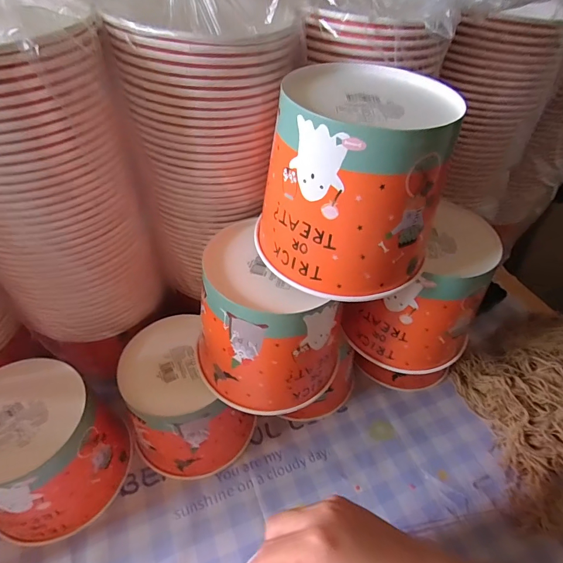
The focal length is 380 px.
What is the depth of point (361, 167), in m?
0.24
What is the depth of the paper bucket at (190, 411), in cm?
44.9
